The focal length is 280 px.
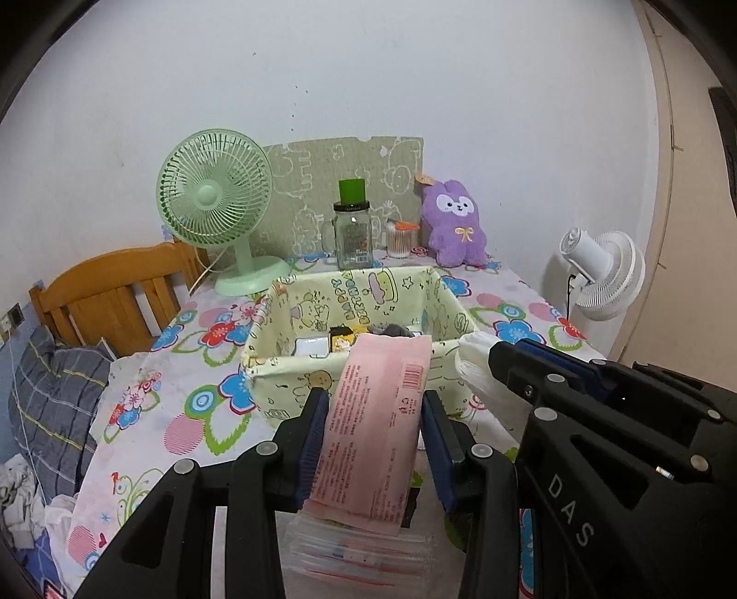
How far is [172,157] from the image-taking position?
12.63 inches

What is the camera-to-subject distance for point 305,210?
2.055ft

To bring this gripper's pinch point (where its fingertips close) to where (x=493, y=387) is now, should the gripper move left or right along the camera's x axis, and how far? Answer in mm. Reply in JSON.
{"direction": "right", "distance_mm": 63}

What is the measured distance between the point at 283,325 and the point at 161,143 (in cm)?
62.4

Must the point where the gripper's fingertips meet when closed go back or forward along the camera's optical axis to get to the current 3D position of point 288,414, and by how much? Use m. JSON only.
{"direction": "forward", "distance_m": 0.098}

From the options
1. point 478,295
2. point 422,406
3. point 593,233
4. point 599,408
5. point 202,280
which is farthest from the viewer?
point 593,233

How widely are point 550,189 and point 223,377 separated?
3.021 feet

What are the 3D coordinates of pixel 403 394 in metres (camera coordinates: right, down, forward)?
(0.013, 0.030, 0.115)

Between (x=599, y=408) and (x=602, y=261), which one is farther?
(x=602, y=261)

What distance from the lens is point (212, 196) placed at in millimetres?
367

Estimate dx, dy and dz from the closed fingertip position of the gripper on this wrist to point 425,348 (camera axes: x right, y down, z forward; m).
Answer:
(0.025, -0.023, 0.001)

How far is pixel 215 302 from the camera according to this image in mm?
499

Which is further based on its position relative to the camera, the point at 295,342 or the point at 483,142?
the point at 483,142

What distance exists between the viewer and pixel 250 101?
45.4 centimetres

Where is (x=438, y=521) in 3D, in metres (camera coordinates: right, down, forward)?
(0.052, 0.156, 0.179)

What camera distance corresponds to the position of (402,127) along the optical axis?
545mm

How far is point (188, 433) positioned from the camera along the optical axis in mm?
247

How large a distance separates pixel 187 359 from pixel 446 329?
35.8cm

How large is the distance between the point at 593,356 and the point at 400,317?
296mm

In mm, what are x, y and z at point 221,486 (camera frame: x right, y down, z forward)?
(-42, 46, 62)

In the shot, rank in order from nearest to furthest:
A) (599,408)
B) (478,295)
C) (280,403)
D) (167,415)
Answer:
(599,408) → (280,403) → (167,415) → (478,295)

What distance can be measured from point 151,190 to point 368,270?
65.1 cm

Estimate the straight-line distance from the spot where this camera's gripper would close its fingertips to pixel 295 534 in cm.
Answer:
14.9

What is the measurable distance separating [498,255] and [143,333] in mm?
1122

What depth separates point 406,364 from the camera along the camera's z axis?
0.411 feet

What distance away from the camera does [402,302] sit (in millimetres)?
351

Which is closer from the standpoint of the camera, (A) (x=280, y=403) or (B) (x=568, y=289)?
(A) (x=280, y=403)
